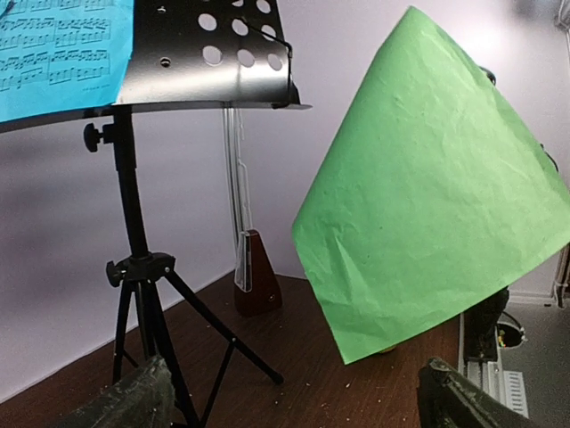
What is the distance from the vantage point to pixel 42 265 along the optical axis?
1.538 ft

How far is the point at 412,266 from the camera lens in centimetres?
20.0

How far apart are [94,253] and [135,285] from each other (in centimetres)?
43.7

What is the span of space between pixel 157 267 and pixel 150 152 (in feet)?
1.768

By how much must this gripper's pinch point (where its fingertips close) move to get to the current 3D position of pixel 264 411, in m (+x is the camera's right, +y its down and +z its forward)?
(-0.046, 0.245, 0.318)

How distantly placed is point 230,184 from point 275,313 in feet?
1.597

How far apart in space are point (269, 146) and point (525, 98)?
75.2 cm

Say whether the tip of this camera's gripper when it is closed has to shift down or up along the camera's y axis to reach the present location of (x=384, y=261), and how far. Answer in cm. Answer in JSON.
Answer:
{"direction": "up", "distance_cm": 2.5}

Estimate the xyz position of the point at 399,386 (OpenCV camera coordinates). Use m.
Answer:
(0.181, 0.277, 0.436)

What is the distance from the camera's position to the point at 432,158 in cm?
20.0

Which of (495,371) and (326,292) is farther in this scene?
(495,371)

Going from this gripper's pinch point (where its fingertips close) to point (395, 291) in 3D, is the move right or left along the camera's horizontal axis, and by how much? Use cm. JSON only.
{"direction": "right", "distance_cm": 7.3}

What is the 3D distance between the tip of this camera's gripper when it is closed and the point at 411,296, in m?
0.135

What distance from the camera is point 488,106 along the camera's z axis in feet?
0.617

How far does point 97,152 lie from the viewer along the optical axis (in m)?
0.579

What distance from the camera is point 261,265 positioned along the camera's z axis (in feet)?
2.304

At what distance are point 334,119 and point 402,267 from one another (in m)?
0.678

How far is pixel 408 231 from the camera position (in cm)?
20.3

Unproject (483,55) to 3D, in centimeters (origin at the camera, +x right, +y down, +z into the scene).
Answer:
(46.7, -41.0, 55.5)

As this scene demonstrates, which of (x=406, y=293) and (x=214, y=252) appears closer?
(x=406, y=293)

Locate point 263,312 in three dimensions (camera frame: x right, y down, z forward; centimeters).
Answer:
(-7.3, 22.0, 71.4)

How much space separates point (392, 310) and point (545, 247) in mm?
127

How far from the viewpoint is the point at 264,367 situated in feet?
1.446

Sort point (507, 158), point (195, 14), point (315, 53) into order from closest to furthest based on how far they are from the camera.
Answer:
point (507, 158)
point (195, 14)
point (315, 53)

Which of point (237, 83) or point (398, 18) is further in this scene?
point (398, 18)

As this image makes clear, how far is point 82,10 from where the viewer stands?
171 millimetres

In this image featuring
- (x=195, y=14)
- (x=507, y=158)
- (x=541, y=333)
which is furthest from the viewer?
(x=541, y=333)
